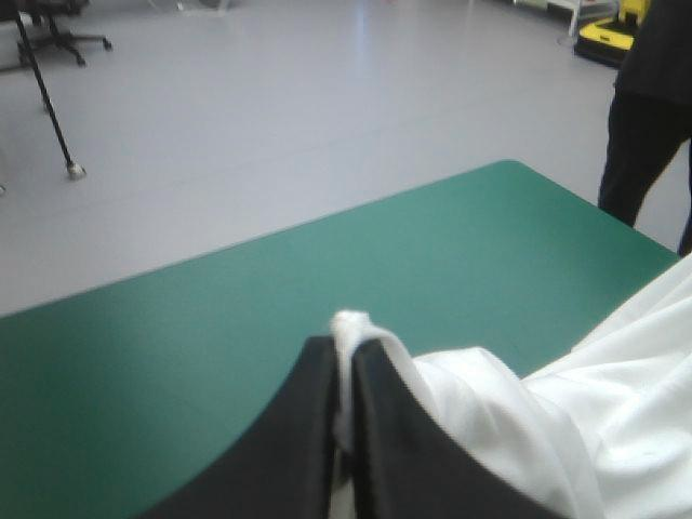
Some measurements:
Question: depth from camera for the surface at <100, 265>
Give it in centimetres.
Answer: About 209.6 centimetres

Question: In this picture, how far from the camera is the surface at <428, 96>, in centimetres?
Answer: About 344.3 centimetres

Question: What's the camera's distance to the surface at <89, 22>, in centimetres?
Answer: About 480.7 centimetres

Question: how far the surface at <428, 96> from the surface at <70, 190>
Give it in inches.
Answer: About 84.8 inches

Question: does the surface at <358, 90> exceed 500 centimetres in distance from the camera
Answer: No

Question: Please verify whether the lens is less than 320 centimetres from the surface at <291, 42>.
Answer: No

